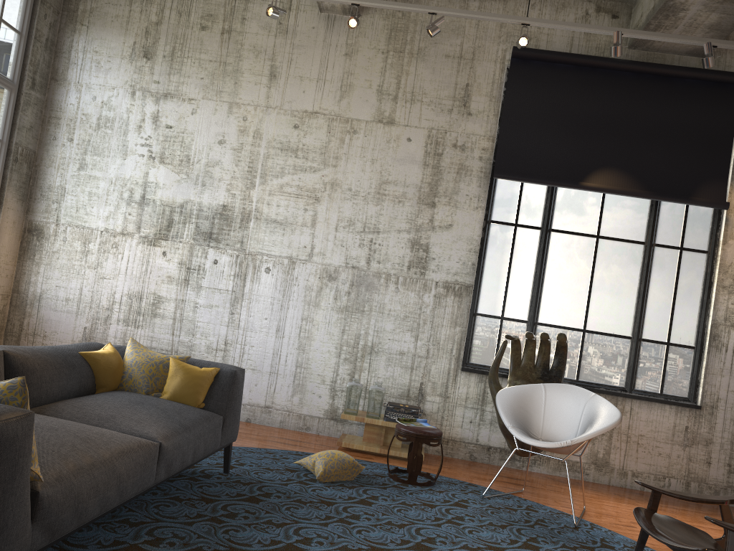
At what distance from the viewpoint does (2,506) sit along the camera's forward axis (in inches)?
83.2

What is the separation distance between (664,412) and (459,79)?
13.8ft

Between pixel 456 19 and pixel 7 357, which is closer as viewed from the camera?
pixel 7 357

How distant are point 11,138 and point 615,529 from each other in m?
7.11

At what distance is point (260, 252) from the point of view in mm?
7092

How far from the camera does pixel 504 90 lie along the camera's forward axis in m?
7.05

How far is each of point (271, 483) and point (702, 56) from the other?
6198 mm

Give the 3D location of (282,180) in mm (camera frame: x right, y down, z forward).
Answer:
(-951, -1293, 7114)

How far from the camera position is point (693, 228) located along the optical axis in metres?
6.86

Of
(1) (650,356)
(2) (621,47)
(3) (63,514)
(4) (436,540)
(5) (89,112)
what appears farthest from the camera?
(5) (89,112)

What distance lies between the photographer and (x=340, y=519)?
4.18 metres

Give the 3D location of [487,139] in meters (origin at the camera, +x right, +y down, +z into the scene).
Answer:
(1.32, -1.71, 6.97)

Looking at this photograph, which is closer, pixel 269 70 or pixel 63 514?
pixel 63 514

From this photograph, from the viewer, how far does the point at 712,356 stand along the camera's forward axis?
6680 millimetres

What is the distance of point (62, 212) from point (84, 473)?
212 inches

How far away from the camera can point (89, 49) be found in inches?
290

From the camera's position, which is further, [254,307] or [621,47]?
[254,307]

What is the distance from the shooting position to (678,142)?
6.79 metres

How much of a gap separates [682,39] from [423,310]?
356 cm

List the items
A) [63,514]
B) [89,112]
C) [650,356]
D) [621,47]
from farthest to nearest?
[89,112]
[650,356]
[621,47]
[63,514]

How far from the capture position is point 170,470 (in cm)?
359

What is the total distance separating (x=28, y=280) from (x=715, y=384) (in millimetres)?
7636

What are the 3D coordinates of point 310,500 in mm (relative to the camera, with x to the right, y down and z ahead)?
(-402, 1441, 4484)
